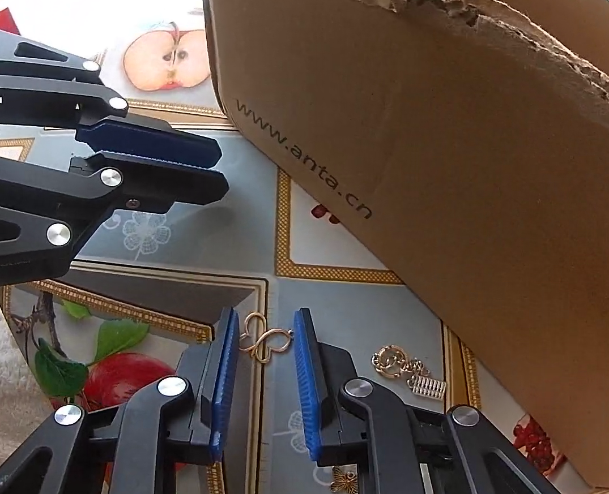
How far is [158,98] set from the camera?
0.151 meters

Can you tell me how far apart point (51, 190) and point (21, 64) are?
5.5 centimetres

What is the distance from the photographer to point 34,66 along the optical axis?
7.6 cm

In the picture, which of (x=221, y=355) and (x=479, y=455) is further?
(x=221, y=355)

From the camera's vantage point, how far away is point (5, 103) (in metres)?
0.068

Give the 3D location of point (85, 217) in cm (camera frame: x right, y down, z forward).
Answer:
(-5.7, -0.7, 7.7)

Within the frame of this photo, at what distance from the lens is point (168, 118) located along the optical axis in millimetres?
148

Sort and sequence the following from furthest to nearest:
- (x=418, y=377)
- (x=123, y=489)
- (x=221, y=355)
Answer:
(x=418, y=377), (x=221, y=355), (x=123, y=489)

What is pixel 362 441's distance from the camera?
0.194 ft

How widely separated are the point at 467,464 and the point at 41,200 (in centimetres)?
10.7

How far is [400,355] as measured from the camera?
116 millimetres

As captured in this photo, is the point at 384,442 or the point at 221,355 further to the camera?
the point at 221,355

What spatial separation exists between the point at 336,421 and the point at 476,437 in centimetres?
2.9

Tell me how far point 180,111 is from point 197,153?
45 millimetres

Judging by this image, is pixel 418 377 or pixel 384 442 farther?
pixel 418 377

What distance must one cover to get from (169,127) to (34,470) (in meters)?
0.113

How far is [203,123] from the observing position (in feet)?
0.489

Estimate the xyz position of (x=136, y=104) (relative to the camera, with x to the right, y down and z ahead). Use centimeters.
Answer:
(-8.2, -7.1, 14.8)

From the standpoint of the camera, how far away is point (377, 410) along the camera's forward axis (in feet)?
0.208

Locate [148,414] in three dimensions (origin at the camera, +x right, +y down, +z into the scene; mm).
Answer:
(-29, 32, 56)

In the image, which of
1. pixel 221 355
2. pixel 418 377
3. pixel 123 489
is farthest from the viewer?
pixel 418 377

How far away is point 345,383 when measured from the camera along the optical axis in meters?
0.072
